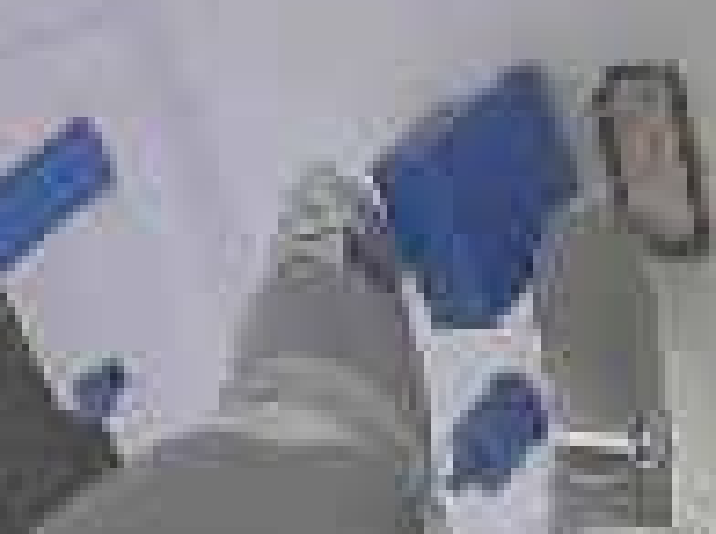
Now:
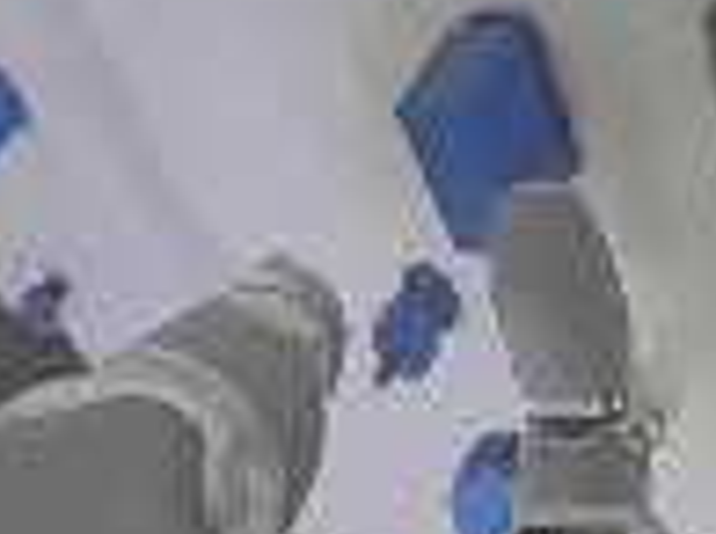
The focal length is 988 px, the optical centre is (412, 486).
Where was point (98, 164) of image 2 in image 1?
[177, 237]
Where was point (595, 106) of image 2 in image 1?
out of view
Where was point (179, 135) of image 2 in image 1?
[271, 217]
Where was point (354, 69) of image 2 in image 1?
hidden
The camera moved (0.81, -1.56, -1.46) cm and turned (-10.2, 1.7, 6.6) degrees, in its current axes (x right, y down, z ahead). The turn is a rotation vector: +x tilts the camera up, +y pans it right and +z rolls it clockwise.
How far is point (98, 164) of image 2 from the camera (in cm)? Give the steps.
In image 1: (177, 237)
Lens distortion: too large to triangulate
Estimated depth ≈ 22.4 cm
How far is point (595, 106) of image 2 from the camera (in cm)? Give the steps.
In image 1: out of view, so can't triangulate
Estimated depth ≈ 12.6 cm
